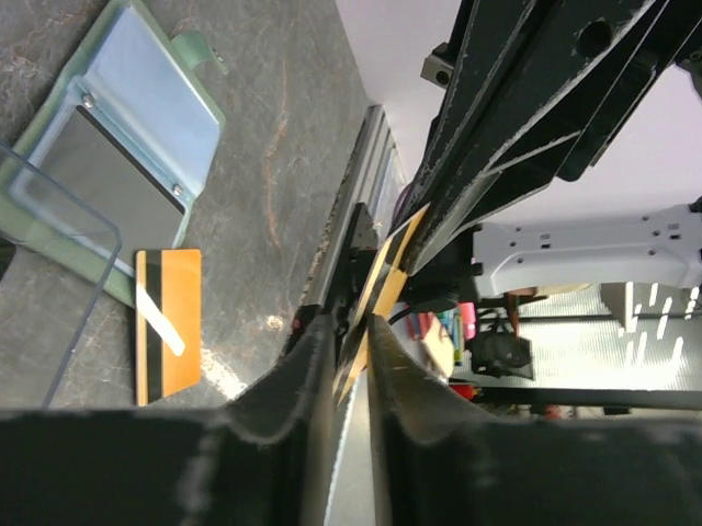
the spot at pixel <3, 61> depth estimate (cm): 21
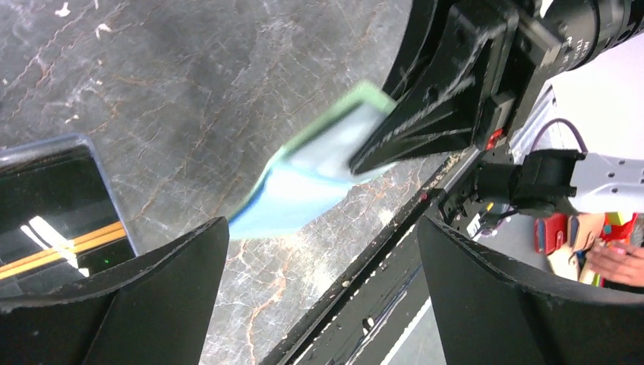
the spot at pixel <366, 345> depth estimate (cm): 43
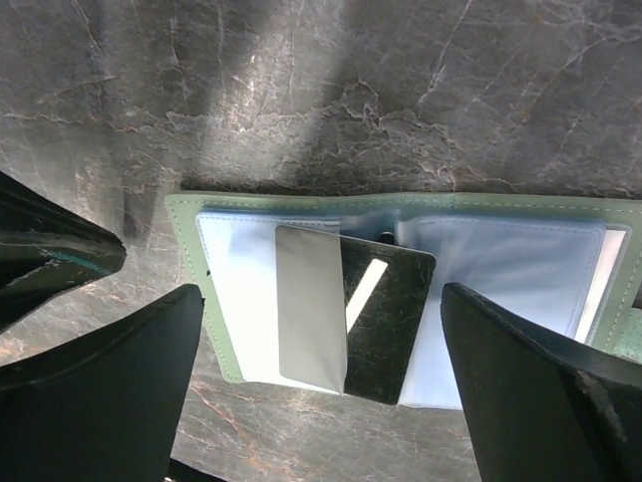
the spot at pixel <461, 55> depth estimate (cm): 11
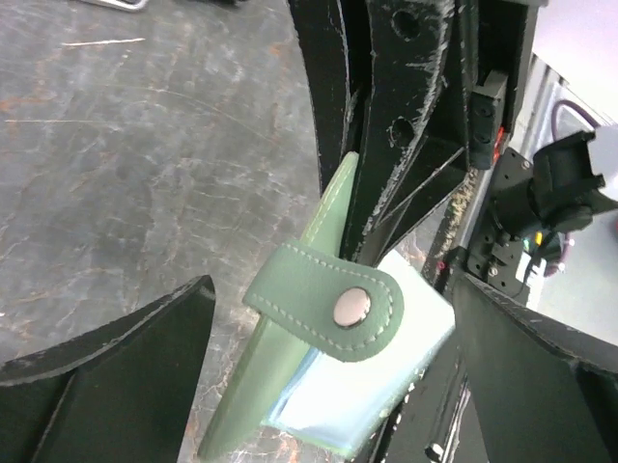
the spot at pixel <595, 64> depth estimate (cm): 61
